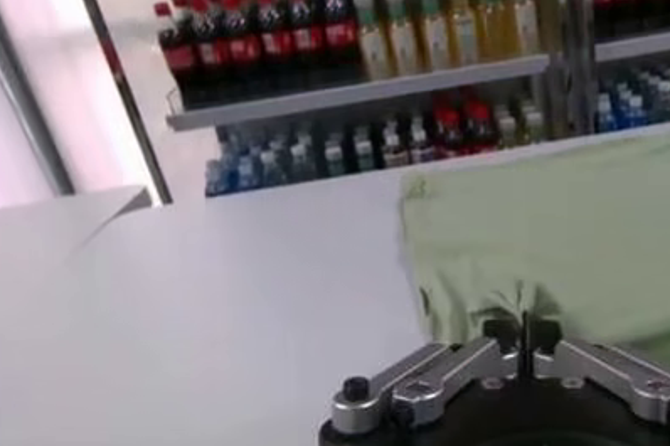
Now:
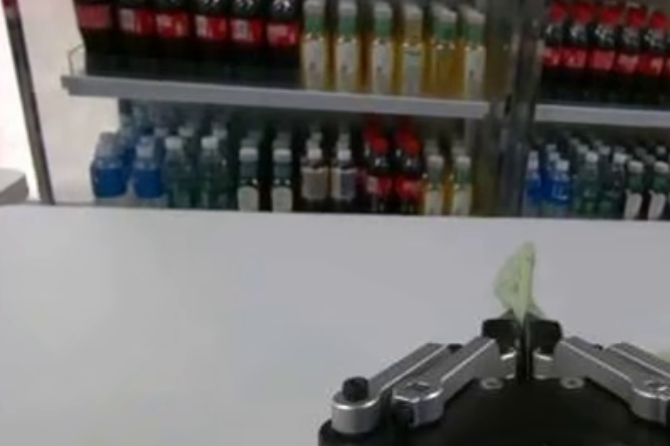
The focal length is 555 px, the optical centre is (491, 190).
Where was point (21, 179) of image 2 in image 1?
[142, 193]
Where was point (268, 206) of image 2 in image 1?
hidden
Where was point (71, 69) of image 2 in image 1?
[172, 109]
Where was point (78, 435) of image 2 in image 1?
[211, 362]
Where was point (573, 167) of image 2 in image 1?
[647, 101]
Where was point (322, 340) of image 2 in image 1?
[404, 267]
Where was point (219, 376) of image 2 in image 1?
[318, 306]
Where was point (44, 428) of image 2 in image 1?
[186, 361]
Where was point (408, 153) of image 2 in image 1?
[479, 122]
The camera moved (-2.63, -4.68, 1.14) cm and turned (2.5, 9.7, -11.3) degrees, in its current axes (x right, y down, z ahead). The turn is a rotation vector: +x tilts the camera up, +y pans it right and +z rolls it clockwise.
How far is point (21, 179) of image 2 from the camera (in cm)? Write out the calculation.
Match in image 1: (142, 193)
Lens distortion: too large to triangulate
Estimated depth ≈ 50.5 cm
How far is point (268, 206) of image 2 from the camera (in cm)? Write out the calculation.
Match in image 1: hidden, so can't triangulate
Estimated depth ≈ 130.7 cm
